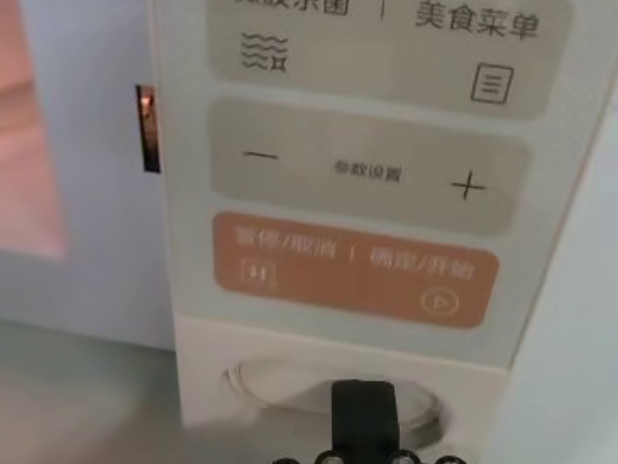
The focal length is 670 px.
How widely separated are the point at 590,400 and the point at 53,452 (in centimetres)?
17.0

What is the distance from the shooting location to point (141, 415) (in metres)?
0.21

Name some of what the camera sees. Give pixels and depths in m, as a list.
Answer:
- cream pill-shaped button (264,388): 0.170 m

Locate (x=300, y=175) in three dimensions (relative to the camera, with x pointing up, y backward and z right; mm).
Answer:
(11, -126, -2)

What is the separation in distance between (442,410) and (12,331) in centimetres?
14.8

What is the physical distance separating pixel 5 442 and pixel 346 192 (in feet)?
0.46

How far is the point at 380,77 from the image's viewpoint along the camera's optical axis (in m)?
0.11

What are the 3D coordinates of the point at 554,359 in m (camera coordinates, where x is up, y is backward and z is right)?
(-0.045, -0.237, 0.087)

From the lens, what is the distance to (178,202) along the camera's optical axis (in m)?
0.14

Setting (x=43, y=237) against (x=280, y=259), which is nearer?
(x=280, y=259)

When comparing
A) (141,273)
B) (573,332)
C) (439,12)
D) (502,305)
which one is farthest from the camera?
(573,332)

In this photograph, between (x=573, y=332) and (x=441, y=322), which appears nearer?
(x=441, y=322)

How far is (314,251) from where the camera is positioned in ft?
0.45

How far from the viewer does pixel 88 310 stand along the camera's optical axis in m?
0.20

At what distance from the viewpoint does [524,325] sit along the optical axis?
14.2 cm

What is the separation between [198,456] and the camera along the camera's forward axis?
0.665ft

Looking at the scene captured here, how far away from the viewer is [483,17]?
0.10 m

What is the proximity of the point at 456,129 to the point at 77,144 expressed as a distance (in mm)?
82
